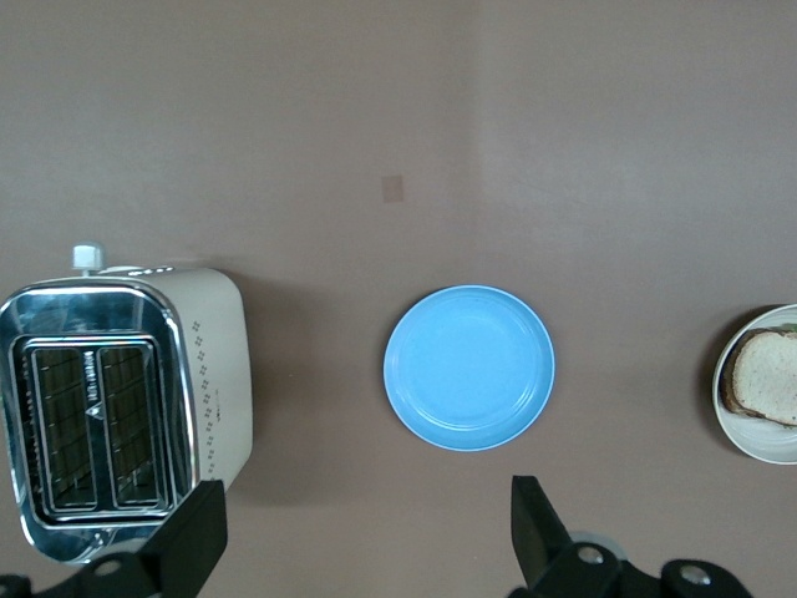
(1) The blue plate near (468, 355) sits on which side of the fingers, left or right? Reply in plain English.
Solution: Hmm, right.
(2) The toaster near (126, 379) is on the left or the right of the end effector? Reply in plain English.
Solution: Left, as far as I can tell.
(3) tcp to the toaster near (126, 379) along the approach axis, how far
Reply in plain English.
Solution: Approx. 246 millimeters.
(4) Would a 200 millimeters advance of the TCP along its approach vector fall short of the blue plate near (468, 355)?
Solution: Yes.
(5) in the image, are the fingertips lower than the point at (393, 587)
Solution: No.
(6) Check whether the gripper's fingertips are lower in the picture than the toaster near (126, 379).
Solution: Yes.
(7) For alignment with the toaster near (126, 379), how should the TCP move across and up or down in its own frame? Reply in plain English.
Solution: Go 227 millimeters left and 24 millimeters down.
